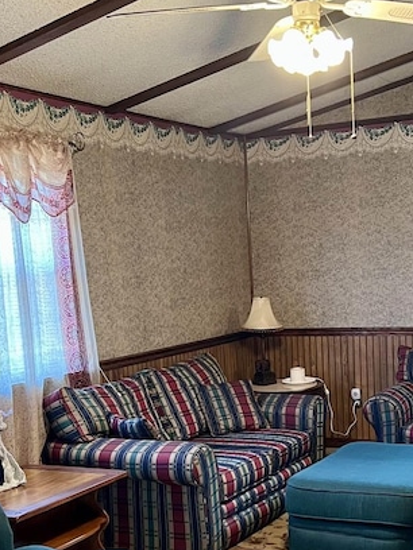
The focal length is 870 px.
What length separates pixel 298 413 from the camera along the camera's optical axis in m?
5.34

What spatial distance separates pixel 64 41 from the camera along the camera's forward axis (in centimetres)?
420

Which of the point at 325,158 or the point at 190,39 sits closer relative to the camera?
the point at 190,39

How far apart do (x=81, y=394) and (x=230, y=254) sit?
7.30 ft

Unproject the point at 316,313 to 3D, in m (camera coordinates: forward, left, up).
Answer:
(6.60, -0.84, -0.30)

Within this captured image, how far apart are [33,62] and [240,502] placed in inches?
95.0

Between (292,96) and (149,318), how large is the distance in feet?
5.96

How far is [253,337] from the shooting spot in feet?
22.1

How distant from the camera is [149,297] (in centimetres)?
556

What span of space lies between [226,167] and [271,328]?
49.5 inches

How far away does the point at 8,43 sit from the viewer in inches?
160

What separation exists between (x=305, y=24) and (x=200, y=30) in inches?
58.3

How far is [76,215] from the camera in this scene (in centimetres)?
486

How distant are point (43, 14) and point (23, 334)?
156 centimetres

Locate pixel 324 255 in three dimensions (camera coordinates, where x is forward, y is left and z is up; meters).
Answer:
(6.55, -0.89, 0.14)

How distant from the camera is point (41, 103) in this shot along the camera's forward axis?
4.74 meters

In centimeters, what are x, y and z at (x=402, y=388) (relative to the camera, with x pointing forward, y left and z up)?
(556, -128, -74)

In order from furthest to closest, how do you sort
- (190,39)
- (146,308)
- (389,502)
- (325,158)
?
(325,158)
(146,308)
(190,39)
(389,502)

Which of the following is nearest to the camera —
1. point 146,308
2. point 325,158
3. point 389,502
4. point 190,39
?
point 389,502

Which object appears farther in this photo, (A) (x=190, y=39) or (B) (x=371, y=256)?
(B) (x=371, y=256)

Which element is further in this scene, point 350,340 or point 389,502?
point 350,340

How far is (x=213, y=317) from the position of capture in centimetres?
628

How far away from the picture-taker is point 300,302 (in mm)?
6656
